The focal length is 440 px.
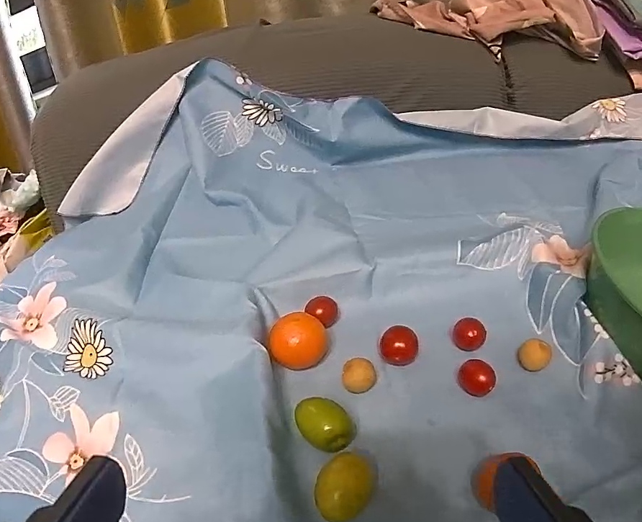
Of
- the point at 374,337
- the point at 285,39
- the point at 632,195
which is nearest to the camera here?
the point at 374,337

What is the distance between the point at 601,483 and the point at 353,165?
514mm

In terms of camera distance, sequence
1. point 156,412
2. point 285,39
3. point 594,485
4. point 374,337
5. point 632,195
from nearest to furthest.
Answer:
point 594,485 < point 156,412 < point 374,337 < point 632,195 < point 285,39

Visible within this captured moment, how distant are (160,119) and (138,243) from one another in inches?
7.93

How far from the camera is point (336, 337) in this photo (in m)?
0.370

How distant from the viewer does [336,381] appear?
33.2cm

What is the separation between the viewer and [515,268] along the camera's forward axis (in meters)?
0.403

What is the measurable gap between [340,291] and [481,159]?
0.365m

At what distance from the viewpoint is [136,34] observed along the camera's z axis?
0.890 m

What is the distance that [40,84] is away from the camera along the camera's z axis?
936 mm

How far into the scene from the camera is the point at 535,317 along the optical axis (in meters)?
0.361

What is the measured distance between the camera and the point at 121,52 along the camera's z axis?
0.915 m

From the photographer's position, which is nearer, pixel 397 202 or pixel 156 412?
pixel 156 412

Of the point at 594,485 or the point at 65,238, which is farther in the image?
the point at 65,238

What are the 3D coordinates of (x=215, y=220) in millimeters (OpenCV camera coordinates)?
(-127, -51, 525)

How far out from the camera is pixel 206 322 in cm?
35.8

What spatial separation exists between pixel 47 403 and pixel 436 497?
0.328 metres

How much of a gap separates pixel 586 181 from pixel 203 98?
0.552m

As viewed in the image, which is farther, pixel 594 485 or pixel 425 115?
pixel 425 115

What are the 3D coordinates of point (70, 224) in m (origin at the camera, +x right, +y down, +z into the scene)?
(-0.387, -0.071, 0.610)

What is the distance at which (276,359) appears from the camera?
0.336 metres

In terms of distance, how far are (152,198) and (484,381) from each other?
0.464 meters

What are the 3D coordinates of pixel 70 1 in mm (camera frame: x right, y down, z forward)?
(-531, -599, 733)
